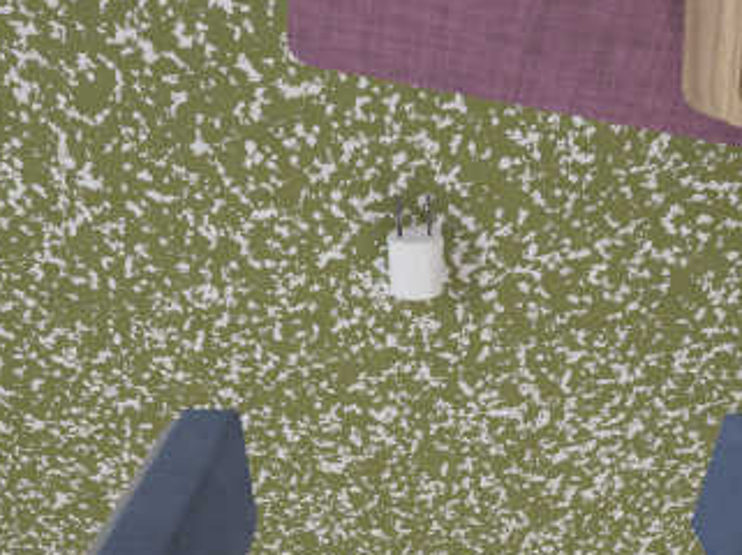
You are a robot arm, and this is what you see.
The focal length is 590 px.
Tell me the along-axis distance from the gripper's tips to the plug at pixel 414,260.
Roughly 16.1 centimetres ahead of the tips.
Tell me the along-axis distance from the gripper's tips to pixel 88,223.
Roughly 18.1 centimetres ahead of the tips.
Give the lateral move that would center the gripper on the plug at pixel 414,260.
My estimate is 1.2 centimetres left.
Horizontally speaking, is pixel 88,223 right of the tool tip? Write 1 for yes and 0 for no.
0
